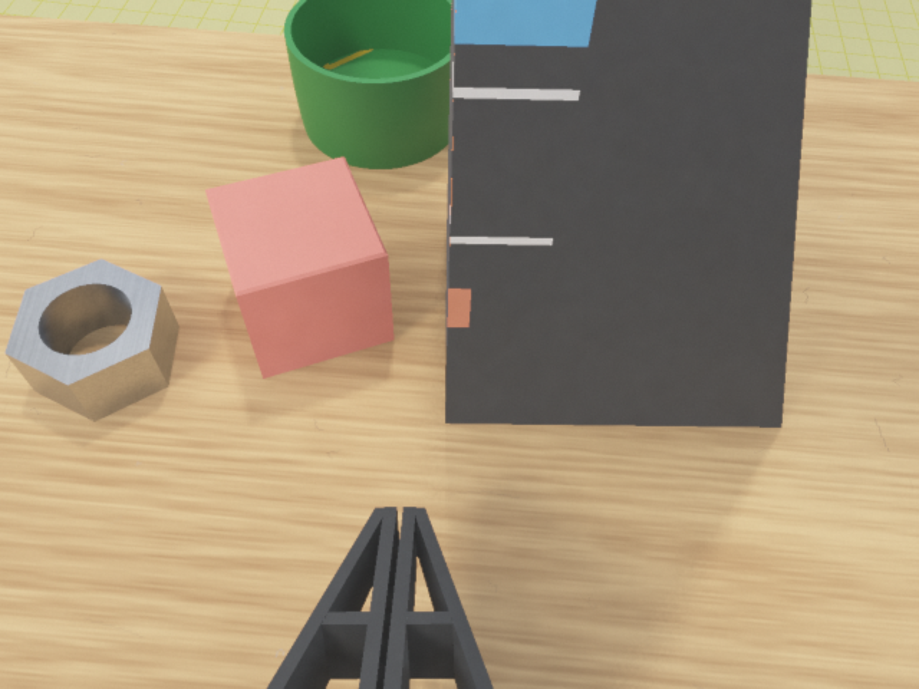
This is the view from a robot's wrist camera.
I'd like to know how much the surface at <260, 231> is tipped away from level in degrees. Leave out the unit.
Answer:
0
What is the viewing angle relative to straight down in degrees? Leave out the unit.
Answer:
35
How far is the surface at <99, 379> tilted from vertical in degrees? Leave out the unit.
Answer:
1
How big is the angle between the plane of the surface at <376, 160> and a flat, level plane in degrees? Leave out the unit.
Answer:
85
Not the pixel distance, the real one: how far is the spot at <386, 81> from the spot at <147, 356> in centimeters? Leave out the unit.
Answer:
8
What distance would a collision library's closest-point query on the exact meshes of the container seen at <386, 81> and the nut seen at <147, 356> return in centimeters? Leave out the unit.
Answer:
6
